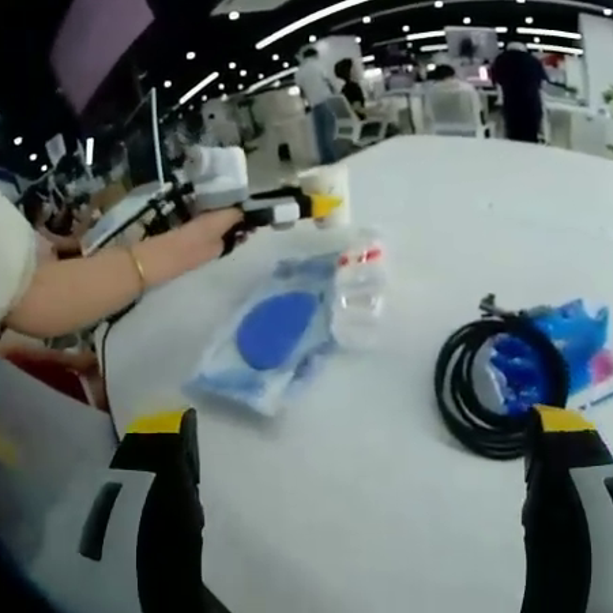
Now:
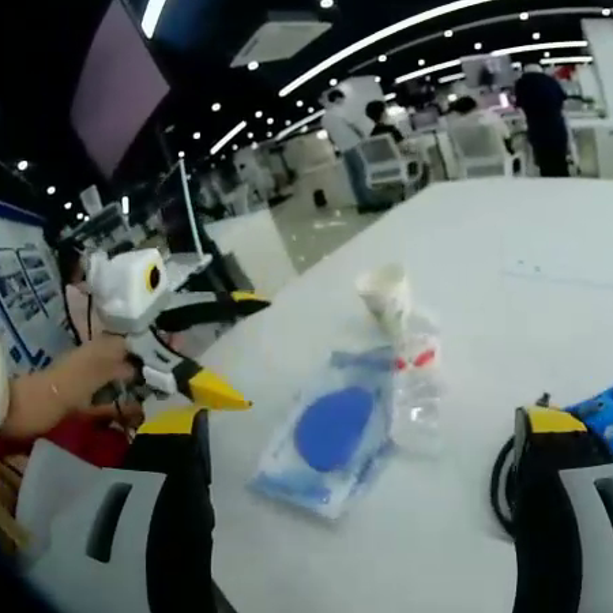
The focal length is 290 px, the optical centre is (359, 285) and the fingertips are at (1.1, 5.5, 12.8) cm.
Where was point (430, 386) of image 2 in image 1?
[371, 281]
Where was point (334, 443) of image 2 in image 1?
[274, 344]
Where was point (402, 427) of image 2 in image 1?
[342, 321]
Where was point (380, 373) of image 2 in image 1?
[325, 279]
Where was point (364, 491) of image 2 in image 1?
[302, 387]
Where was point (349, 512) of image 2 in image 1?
[286, 409]
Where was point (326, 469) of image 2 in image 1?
[264, 368]
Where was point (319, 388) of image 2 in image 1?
[263, 294]
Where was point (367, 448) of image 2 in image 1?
[307, 348]
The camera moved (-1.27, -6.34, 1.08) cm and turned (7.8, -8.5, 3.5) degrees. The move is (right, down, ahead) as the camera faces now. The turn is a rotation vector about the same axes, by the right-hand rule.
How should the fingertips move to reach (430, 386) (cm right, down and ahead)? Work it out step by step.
In image 1: (371, 281)
Lens distortion: too large to triangulate
Depth ≈ 24.5 cm
Right of the camera ≈ 6.4 cm
Down from the camera ≈ 9.2 cm
Offset = (right, down, depth) - fingertips = (6.4, 9.2, 24.5) - (1.1, 5.5, 12.8) = (5.3, 3.7, 11.7) cm
Between the fingers? no
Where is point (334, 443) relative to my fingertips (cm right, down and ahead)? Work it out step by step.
In image 1: (274, 344)
Lens distortion: too large to triangulate
Depth ≈ 25.8 cm
Right of the camera ≈ -2.5 cm
Down from the camera ≈ 15.8 cm
Offset = (right, down, depth) - fingertips = (-2.5, 15.8, 25.8) - (1.1, 5.5, 12.8) = (-3.6, 10.3, 13.0) cm
Between the fingers? no
